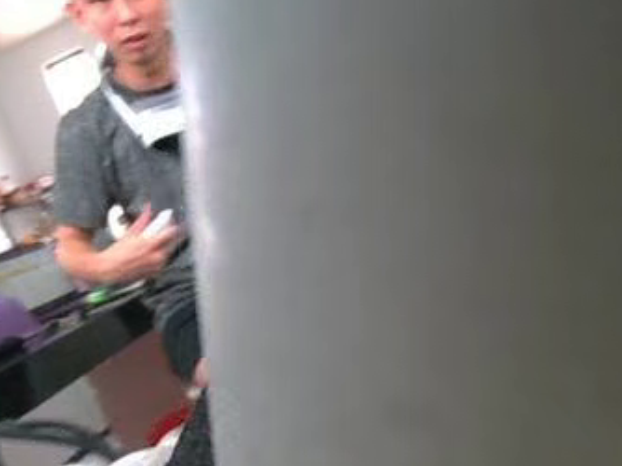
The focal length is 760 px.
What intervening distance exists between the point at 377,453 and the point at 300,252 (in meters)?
0.02

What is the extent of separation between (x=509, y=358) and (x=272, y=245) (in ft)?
0.07

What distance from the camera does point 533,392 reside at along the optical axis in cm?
5.1

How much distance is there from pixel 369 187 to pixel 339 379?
0.049 feet

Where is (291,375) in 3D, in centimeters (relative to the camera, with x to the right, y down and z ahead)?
(-0.2, 1.2, 6.0)

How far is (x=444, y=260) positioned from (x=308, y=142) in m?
0.01

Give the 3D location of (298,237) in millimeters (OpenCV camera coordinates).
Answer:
(-1, 0, 57)

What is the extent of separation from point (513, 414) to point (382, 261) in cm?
1.4

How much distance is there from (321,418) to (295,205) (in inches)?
0.66

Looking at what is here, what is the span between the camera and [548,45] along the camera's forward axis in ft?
0.15

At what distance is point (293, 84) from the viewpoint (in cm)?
5.5

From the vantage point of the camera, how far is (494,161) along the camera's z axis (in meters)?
0.05

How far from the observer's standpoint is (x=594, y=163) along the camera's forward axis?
47 mm

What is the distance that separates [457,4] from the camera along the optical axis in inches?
1.90

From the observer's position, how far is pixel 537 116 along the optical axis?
4.7 centimetres

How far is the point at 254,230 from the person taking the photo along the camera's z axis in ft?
0.20

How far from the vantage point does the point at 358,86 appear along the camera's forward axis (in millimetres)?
52

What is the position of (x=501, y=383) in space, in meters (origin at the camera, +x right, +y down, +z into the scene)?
(0.013, 0.010, 0.051)
